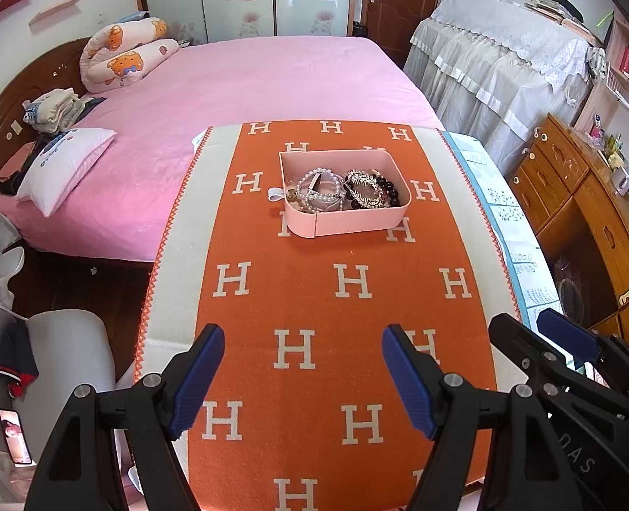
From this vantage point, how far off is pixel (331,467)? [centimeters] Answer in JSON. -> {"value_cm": 20.8}
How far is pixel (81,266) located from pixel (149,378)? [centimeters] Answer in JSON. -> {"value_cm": 145.5}
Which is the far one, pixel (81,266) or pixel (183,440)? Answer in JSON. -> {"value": "pixel (81,266)"}
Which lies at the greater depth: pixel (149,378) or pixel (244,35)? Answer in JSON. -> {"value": "pixel (244,35)"}
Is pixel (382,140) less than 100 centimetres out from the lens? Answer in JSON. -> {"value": true}
